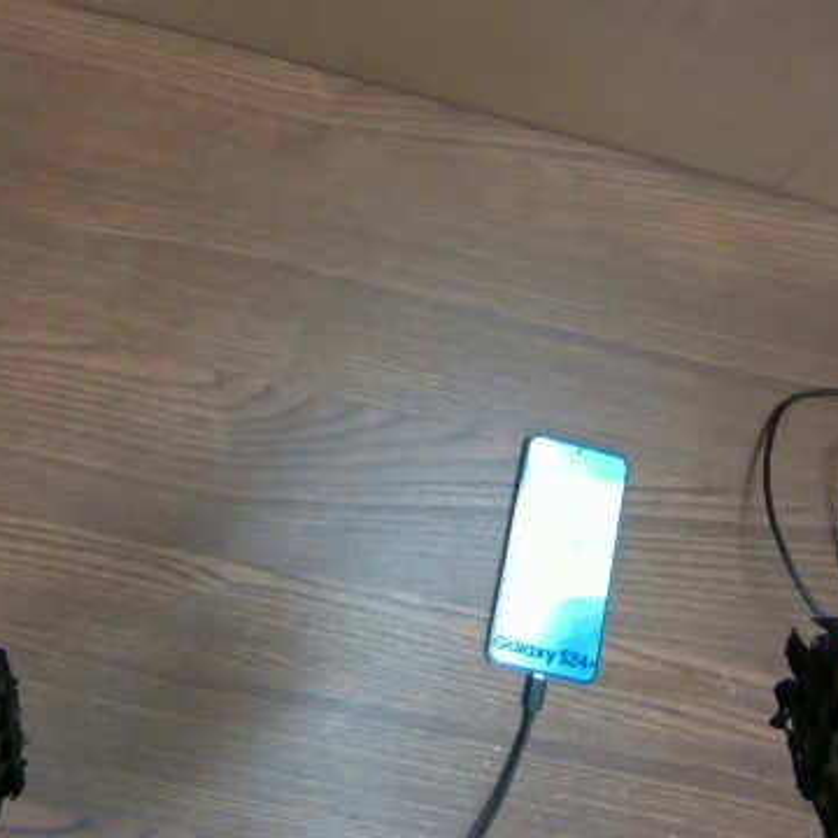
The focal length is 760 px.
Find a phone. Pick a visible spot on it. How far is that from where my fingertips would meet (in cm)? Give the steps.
Where the fingertips would meet: pixel (376, 688), depth ~ 9.5 cm
Phone: pixel (550, 618), depth ~ 50.4 cm
Forward = object depth - fingertip depth = 50.4 - 9.5 = 40.9 cm
Right of the fingertips ~ 11.2 cm
Down from the fingertips ~ 9.8 cm
Straight-line distance = sqrt(forward**2 + right**2 + down**2) = sqrt(40.9**2 + 11.2**2 + 9.8**2) = 43.5 cm
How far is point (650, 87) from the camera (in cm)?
54.0
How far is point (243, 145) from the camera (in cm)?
56.0
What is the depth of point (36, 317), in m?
0.508
